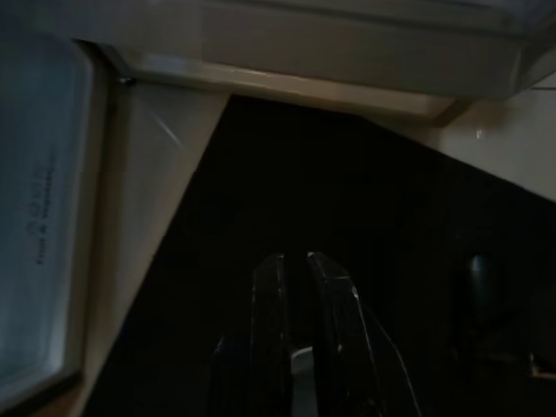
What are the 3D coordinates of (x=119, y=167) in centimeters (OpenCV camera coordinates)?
(-25.2, -6.4, 63.0)

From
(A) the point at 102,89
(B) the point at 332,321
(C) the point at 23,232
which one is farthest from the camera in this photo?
(A) the point at 102,89

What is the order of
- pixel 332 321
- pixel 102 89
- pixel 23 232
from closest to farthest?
1. pixel 332 321
2. pixel 23 232
3. pixel 102 89

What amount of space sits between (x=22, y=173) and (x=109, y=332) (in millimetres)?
275

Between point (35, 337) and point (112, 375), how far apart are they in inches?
5.68

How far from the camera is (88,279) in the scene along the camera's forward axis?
1.979 ft

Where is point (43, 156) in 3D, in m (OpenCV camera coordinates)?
(-0.295, -0.065, 0.495)

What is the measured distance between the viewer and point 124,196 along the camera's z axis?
62.7 cm

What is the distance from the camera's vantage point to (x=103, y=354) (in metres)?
0.601

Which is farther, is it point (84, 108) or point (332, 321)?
point (84, 108)

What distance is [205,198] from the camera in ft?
2.081

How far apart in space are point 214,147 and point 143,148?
114 millimetres

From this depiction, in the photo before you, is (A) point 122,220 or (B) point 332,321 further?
(A) point 122,220

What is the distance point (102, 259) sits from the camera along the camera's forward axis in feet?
2.013

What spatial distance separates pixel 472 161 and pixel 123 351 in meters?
0.623

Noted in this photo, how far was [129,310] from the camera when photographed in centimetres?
60.9

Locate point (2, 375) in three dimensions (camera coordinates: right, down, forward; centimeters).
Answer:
(-32.6, 19.7, 45.2)

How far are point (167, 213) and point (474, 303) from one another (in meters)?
0.487

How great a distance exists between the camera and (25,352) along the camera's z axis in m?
0.492

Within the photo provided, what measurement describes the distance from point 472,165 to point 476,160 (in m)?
0.011

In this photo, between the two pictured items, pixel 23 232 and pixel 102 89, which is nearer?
pixel 23 232

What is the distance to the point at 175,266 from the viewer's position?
2.037 feet

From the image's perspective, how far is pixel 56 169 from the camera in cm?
51.1
